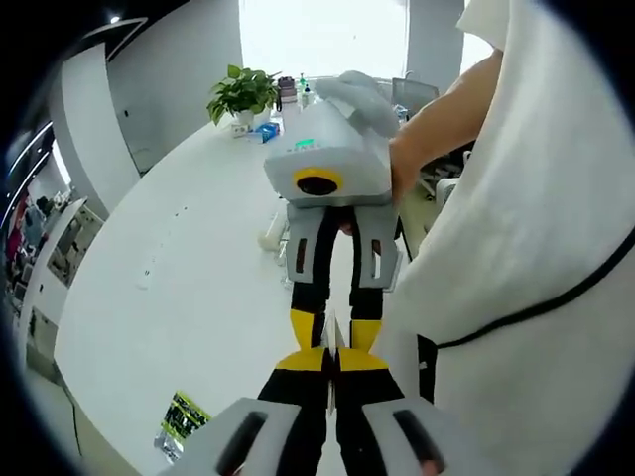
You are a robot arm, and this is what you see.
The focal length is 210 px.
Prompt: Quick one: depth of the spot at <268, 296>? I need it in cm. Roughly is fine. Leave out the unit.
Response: 34

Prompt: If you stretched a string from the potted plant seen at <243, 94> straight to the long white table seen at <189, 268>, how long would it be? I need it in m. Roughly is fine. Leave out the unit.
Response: 0.79

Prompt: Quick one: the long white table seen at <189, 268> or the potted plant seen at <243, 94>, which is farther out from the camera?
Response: potted plant

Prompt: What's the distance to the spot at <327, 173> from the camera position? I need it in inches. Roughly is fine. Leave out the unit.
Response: 4

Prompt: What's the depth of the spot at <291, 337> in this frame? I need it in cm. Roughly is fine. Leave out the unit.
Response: 30

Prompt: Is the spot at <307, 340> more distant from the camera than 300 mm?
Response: nope

